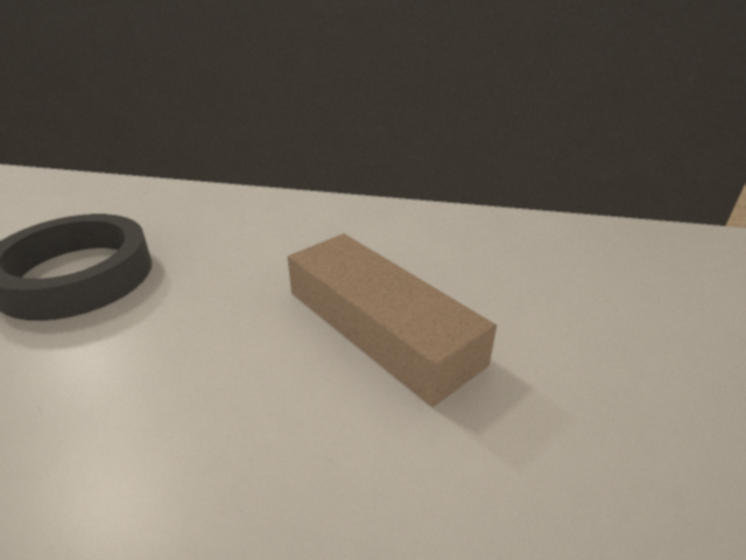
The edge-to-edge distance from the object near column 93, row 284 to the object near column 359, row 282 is 0.106 meters.
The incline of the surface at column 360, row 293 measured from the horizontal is 0°.
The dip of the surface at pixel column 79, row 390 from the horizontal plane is 0°.
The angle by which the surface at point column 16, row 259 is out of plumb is 0°.
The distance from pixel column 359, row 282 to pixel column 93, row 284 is 0.168 meters.
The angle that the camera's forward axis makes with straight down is 55°.
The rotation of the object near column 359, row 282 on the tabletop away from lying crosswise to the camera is 49°.
